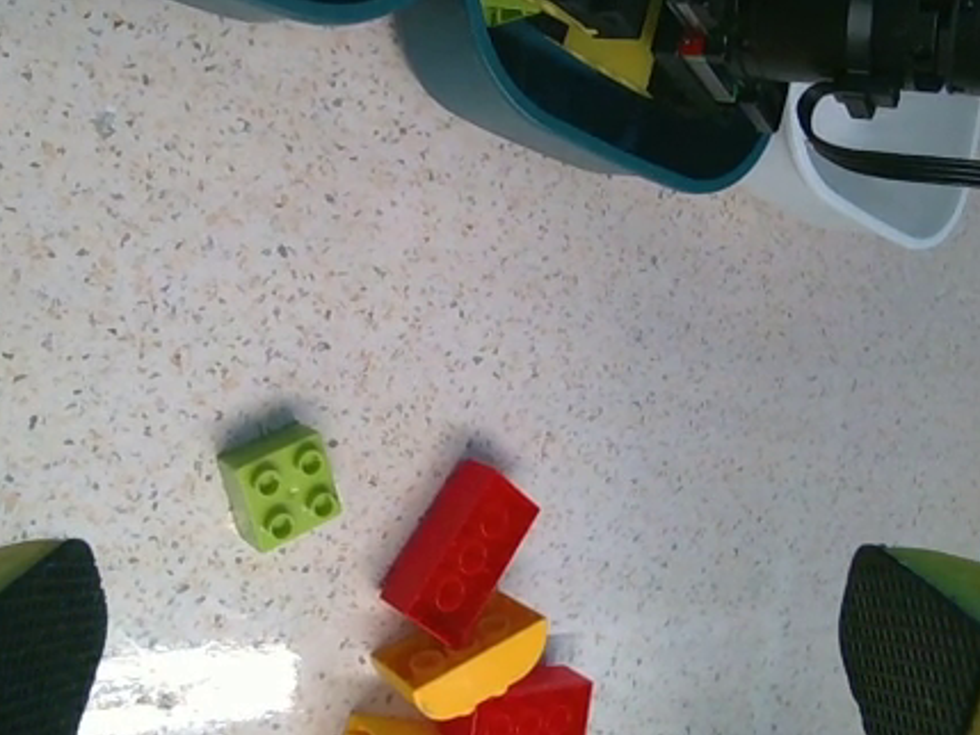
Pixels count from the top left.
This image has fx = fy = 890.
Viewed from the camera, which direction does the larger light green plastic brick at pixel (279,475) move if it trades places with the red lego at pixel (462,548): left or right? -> Right.
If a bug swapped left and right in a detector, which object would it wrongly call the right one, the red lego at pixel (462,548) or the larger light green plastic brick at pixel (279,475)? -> The larger light green plastic brick.
